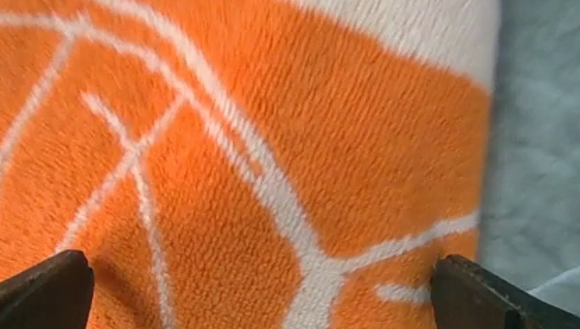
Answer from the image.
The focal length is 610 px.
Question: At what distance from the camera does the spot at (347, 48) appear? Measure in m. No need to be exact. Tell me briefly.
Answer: Close to 0.15 meters.

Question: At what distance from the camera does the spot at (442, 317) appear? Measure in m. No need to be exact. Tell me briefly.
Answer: Close to 0.14 meters.

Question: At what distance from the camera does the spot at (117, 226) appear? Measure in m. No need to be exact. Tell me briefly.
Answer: Close to 0.15 meters.

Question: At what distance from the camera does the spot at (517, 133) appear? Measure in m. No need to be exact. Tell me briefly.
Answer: Close to 0.16 meters.

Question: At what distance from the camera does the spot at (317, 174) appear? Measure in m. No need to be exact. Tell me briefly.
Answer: Close to 0.15 meters.

